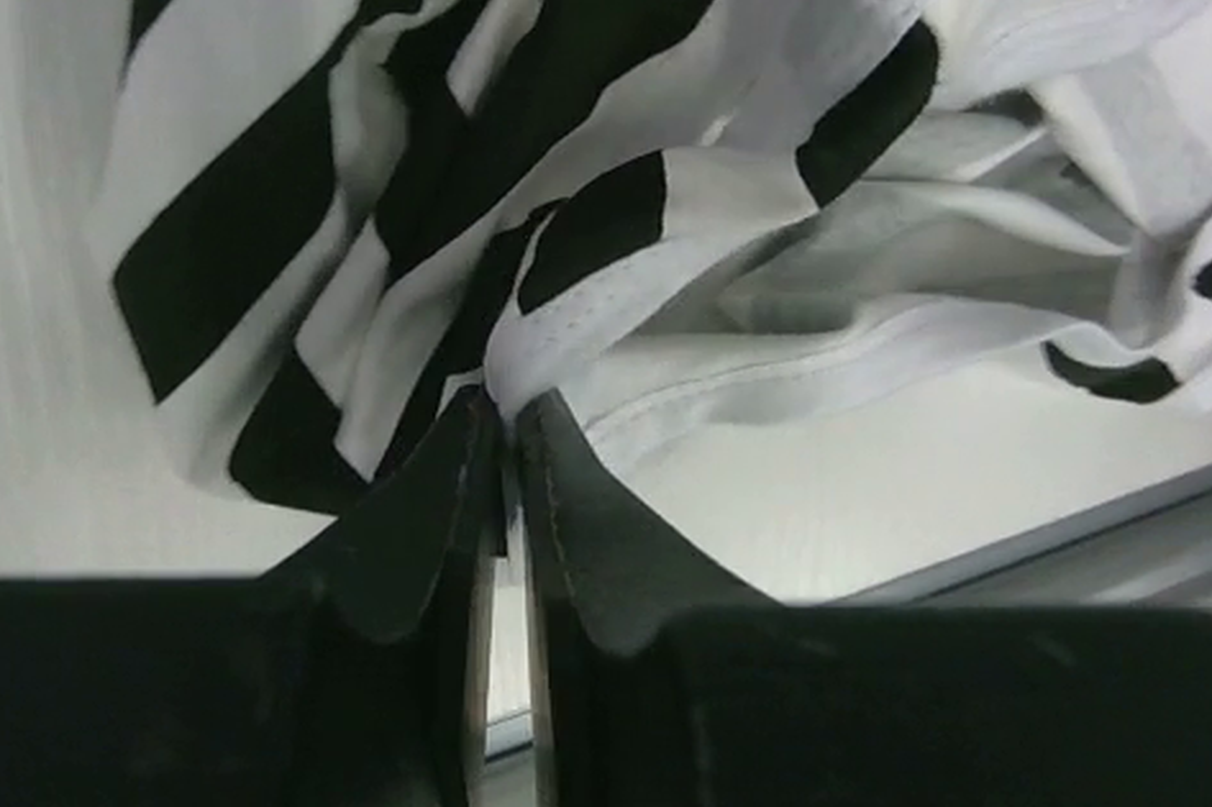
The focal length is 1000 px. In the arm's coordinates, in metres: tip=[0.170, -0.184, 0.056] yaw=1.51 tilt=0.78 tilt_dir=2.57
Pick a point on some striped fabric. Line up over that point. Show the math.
Striped fabric: pixel (682, 47)
Spot straight below the gripper: (403, 337)
Gap right in the picture: about 0.014 m
Gap up in the picture: about 0.052 m
Picture right, in the arm's axes = (cos(yaw), sin(yaw)) = (cos(1.51), sin(1.51)) = (0.061, 0.998)
Picture up, in the arm's axes = (-sin(yaw), cos(yaw)) = (-0.998, 0.061)
Move = gap right * picture right + gap up * picture up = 0.014 * (0.061, 0.998) + 0.052 * (-0.998, 0.061) = (-0.051, 0.017) m
Goal = tip + move = (0.170, -0.184) + (-0.051, 0.017) = (0.119, -0.167) m
Length of the move = sqrt((-0.051)^2 + 0.017^2) = 0.054 m
Lined up to begin with (within 0.02 m)? 0.054 >= 0.02, so no
